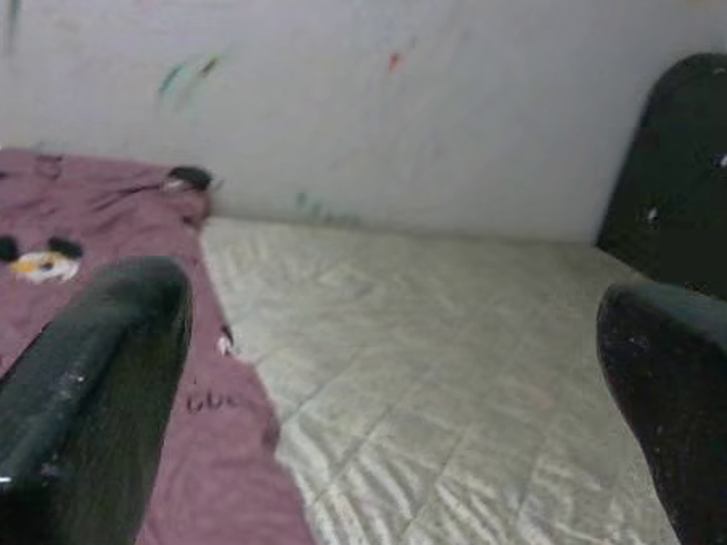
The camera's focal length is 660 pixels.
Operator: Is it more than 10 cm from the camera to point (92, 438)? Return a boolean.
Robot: false
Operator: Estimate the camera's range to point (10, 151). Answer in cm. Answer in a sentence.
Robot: From where the picture was taken, point (10, 151) is about 115 cm away.
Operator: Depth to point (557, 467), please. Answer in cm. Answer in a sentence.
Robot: Point (557, 467) lies at roughly 83 cm from the camera.
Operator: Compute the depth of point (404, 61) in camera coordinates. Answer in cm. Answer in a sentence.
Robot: The photo places point (404, 61) at a depth of 137 cm.
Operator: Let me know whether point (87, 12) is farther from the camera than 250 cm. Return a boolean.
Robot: false
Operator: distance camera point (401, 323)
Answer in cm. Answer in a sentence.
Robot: The depth at point (401, 323) is 109 cm.
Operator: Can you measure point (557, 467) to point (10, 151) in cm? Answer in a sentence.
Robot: The direct distance between point (557, 467) and point (10, 151) works out to 103 cm.
